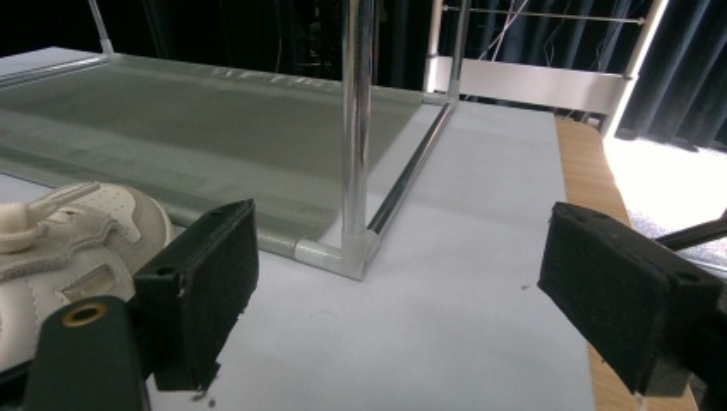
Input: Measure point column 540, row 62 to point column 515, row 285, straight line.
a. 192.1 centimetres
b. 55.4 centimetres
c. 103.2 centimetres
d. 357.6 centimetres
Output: a
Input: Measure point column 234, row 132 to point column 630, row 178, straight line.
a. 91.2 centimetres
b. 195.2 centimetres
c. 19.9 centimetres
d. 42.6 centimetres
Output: b
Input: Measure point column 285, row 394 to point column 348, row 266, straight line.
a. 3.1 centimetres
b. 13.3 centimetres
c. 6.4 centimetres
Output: c
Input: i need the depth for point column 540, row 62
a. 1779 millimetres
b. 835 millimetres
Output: a
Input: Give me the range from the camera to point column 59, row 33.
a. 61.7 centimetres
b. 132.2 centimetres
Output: b
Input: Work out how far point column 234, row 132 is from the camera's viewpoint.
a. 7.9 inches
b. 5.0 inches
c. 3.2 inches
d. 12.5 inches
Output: d
